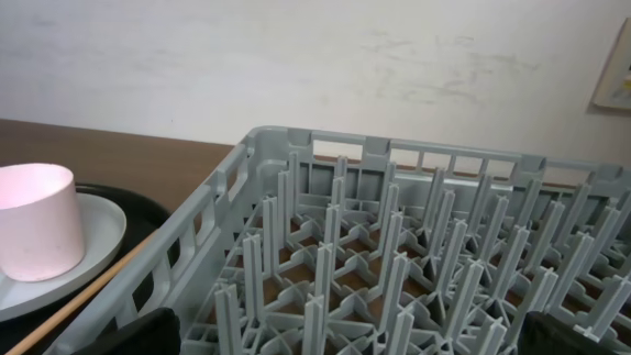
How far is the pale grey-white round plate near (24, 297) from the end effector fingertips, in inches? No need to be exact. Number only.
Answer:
13
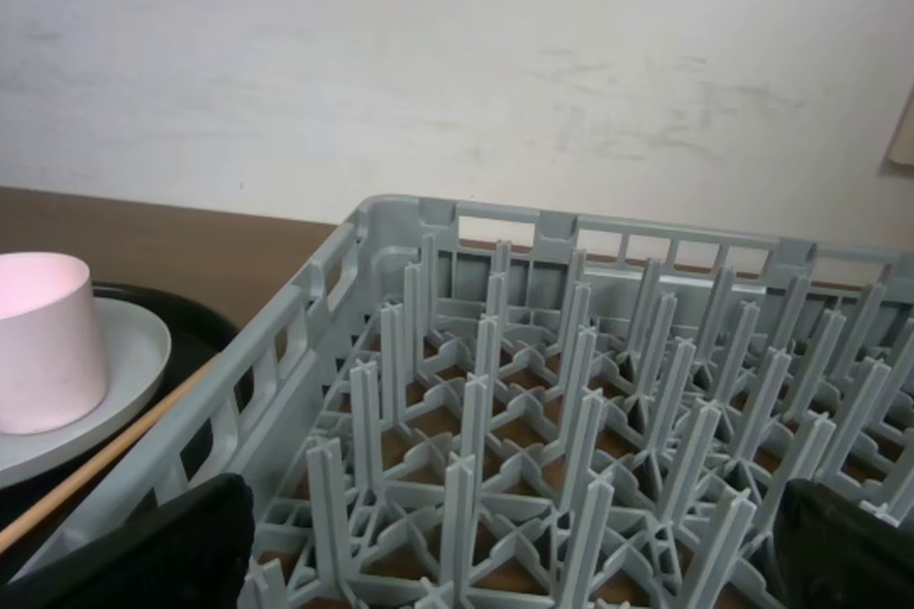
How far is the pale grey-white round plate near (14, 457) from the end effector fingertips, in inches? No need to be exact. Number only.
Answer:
13
